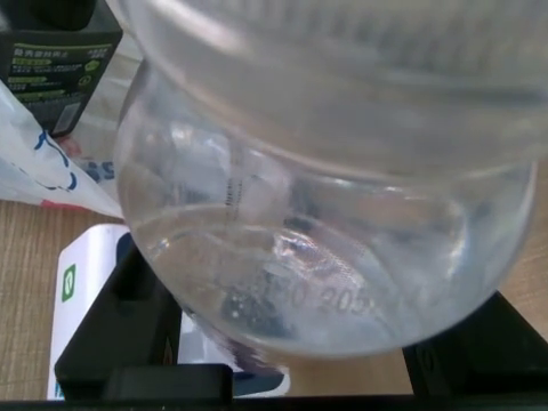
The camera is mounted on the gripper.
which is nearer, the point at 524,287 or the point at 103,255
The point at 103,255 is closer.

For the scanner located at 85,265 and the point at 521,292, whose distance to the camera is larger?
The point at 521,292 sits farther back.

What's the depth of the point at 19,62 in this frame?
16 cm, roughly.

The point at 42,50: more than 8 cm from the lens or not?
yes

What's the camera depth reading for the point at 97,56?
Depth: 19 cm.

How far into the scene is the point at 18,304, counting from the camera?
The depth is 18 cm.

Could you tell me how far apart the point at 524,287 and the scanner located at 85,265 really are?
I'd say 38 cm.

